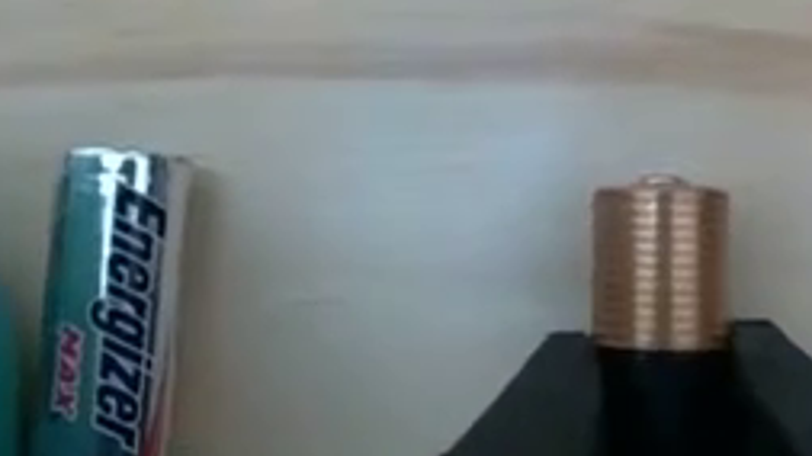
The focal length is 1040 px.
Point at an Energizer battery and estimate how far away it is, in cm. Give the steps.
Position in the image: (113, 364)
Endpoints: (44, 363), (172, 373)
Size in the image = √((172 − 44)² + (373 − 363)²) = 128 px
True size ≈ 1.3 cm
Distance = focal length × true size ÷ size in the image = 1040 × 1.3 ÷ 128 = 10.6 cm
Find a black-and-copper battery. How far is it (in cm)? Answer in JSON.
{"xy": [659, 358], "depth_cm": 9.3}
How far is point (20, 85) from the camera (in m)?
0.122
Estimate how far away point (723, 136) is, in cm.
11.1
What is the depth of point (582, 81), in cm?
11.3
